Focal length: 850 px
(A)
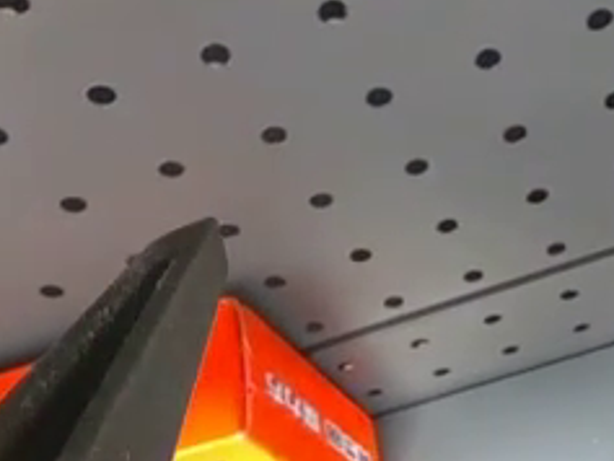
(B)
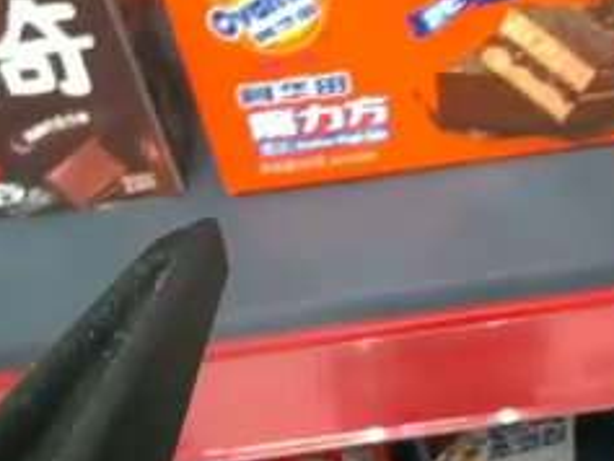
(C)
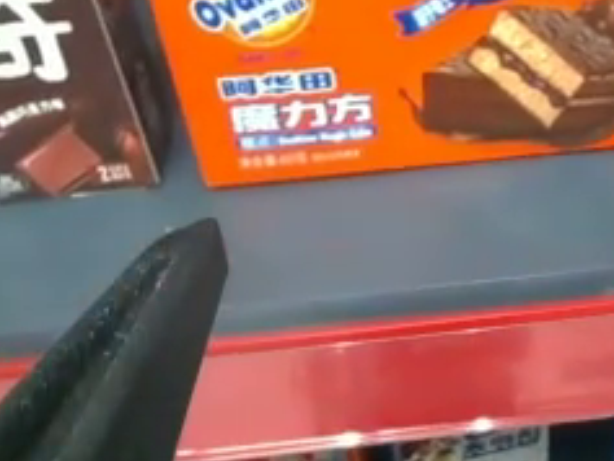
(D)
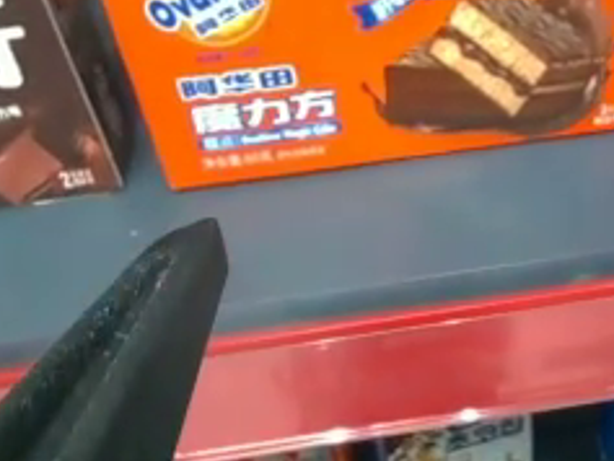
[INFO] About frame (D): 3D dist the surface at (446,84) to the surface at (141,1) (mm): 101
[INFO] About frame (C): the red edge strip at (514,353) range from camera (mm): 267
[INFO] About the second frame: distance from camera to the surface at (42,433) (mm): 94
